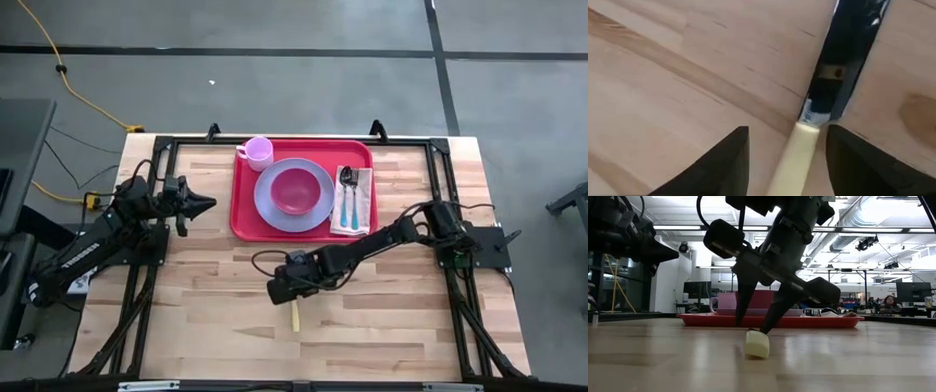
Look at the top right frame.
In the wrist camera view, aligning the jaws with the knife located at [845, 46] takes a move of 0.6 inches right and 1.5 inches up.
